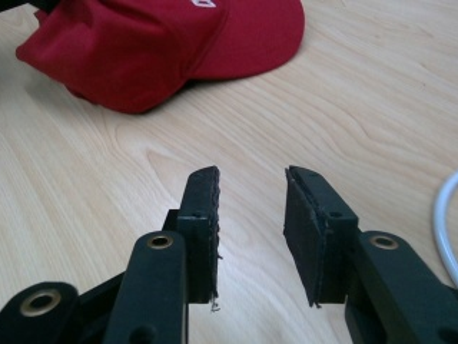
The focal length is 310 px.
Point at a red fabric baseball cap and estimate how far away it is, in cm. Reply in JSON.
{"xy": [122, 49], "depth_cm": 22.2}
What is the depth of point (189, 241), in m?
0.076
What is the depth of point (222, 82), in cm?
27.3
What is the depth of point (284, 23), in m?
0.286
